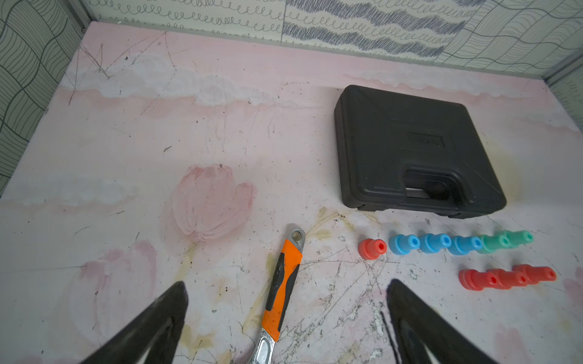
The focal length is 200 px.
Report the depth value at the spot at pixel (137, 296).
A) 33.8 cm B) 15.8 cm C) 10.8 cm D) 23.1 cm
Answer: D
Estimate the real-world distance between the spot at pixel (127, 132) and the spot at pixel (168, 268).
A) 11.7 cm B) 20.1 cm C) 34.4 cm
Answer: B
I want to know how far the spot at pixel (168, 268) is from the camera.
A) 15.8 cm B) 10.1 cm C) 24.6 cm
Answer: C
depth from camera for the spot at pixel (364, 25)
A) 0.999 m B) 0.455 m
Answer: B
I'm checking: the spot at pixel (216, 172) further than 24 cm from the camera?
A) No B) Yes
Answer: B
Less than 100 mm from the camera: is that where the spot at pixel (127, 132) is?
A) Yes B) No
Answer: B
